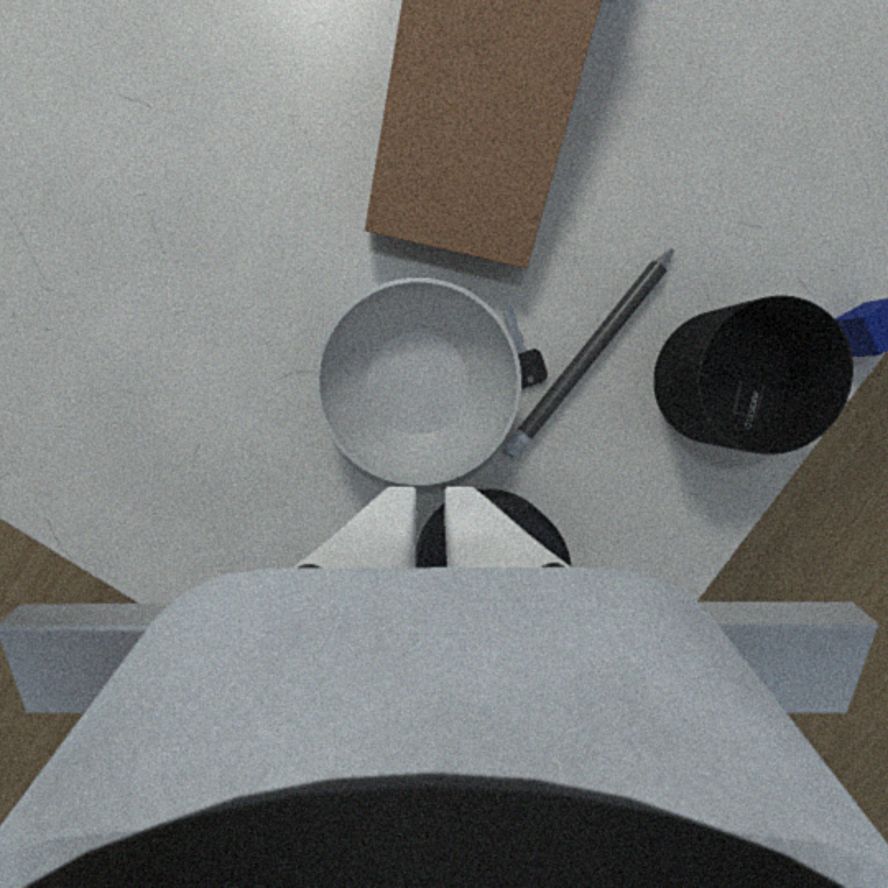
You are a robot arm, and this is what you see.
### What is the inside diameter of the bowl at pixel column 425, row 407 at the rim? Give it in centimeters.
approximately 10 cm

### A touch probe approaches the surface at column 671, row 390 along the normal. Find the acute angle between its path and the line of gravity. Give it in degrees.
approximately 90 degrees

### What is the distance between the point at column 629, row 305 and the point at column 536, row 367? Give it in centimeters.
approximately 6 cm

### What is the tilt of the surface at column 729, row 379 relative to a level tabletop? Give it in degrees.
approximately 0 degrees

